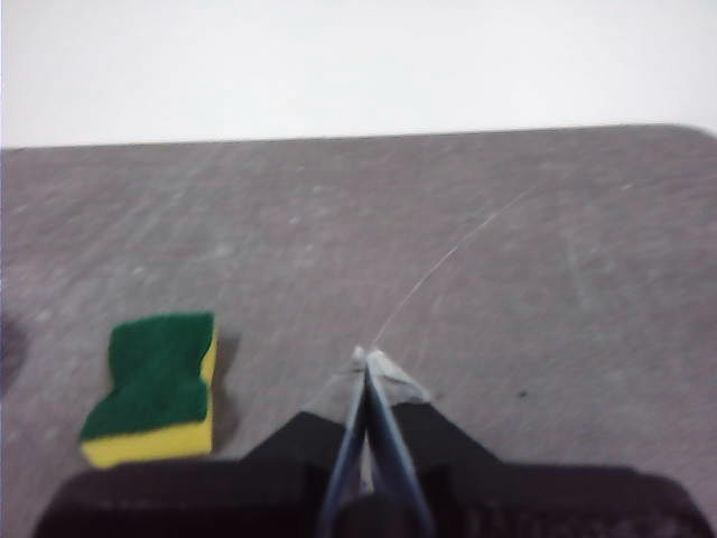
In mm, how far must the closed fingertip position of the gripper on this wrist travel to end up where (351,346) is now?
238

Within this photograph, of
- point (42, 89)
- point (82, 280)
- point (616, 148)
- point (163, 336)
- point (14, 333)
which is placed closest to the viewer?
point (163, 336)

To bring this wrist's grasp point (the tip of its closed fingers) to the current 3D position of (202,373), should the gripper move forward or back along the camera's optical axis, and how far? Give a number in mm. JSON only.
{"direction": "forward", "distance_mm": 188}

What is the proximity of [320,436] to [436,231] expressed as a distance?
0.43m

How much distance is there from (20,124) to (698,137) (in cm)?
99.3

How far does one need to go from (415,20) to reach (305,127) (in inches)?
8.44

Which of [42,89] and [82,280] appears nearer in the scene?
[82,280]

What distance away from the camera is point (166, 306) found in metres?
0.42

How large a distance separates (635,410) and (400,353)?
151 mm

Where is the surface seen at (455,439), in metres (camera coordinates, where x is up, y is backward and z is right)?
(-0.030, -0.088, 0.015)

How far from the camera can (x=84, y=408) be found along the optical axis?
331 millimetres

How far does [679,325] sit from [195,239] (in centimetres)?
43.4

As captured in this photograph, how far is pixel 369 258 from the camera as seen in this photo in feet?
1.55

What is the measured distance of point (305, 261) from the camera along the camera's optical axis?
471 millimetres

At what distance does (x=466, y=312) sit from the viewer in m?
0.40

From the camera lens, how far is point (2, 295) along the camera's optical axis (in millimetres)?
445

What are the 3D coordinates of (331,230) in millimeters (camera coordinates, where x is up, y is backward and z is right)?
(38, -519, -38)

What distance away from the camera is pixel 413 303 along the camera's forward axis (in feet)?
1.34

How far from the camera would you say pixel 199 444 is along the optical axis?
11.37 inches

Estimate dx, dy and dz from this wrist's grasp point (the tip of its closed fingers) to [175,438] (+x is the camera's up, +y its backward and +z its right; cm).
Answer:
(-7.0, -15.0, -10.7)

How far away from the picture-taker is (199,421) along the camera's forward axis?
0.926ft

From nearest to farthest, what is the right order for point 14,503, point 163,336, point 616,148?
point 14,503
point 163,336
point 616,148

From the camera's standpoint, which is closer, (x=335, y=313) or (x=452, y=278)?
(x=335, y=313)

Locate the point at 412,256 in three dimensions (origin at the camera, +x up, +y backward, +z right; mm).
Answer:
(11, -470, 42)

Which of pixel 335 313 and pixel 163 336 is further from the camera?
pixel 335 313

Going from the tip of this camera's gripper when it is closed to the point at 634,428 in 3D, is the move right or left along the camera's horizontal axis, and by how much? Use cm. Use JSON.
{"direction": "right", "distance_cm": 15.7}

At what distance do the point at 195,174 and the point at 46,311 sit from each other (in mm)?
295
